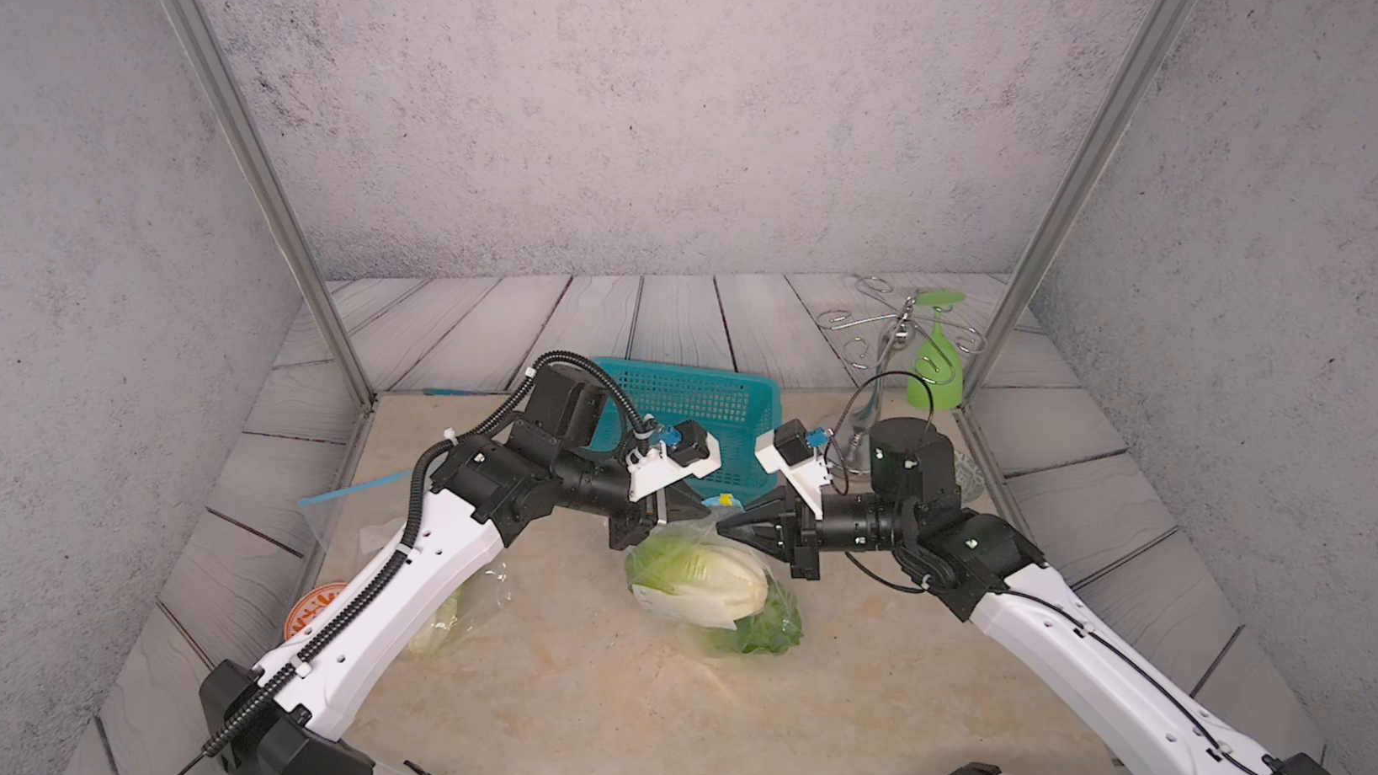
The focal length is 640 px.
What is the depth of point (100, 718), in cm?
65.3
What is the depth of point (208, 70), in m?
0.807
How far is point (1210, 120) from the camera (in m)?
0.744
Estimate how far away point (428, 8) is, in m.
0.790
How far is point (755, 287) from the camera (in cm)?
110.4
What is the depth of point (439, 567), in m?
0.461
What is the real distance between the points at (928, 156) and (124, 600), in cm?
116.5
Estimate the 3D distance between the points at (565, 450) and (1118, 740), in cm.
45.6
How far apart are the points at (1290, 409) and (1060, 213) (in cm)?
44.1
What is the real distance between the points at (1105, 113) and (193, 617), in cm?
136.4
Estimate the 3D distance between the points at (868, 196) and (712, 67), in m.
0.316
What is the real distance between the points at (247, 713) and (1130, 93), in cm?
117.3
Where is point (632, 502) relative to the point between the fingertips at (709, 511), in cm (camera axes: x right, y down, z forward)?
-8.0, -1.6, -6.3
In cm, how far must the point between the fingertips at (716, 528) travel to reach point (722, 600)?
10.8
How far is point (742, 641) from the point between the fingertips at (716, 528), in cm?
17.5
